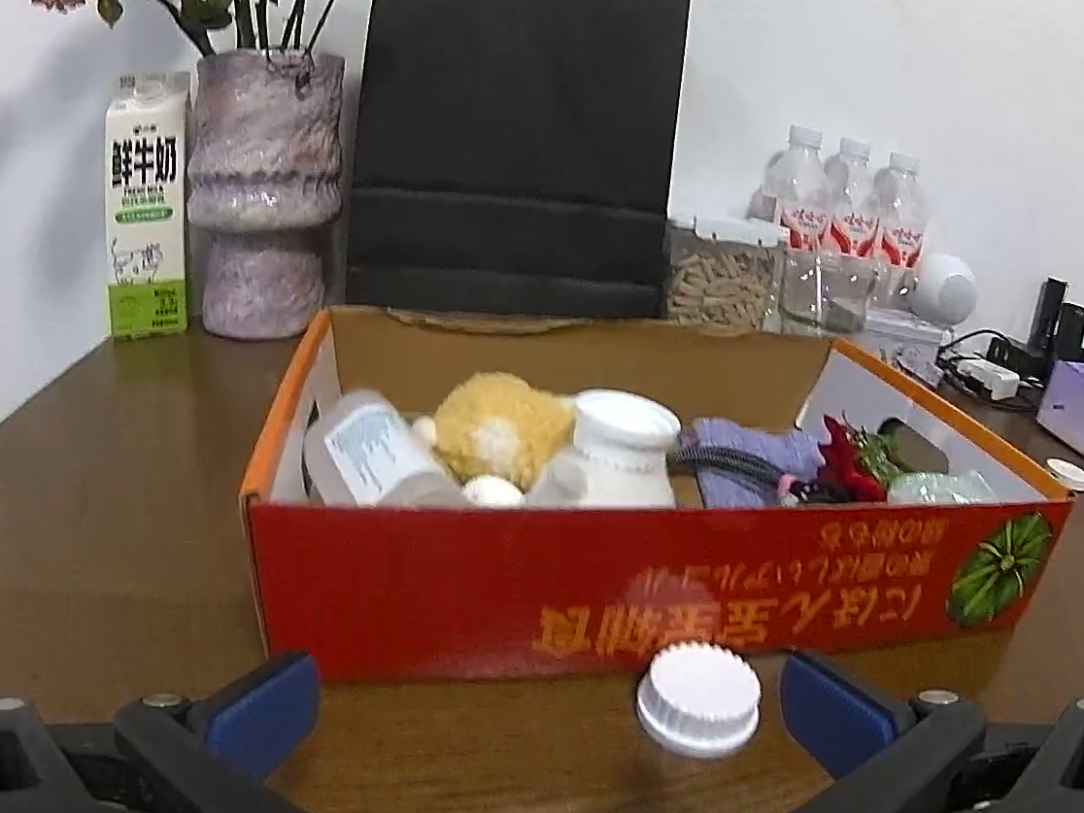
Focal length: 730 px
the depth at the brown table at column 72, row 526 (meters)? 0.294 m
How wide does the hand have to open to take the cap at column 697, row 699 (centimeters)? 4.1 cm
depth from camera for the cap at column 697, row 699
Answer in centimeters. 22.1 cm
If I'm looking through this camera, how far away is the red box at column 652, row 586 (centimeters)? 22.9 cm
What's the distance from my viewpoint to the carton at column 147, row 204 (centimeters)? 51.7 cm
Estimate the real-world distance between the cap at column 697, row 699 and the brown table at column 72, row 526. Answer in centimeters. 29.0 cm
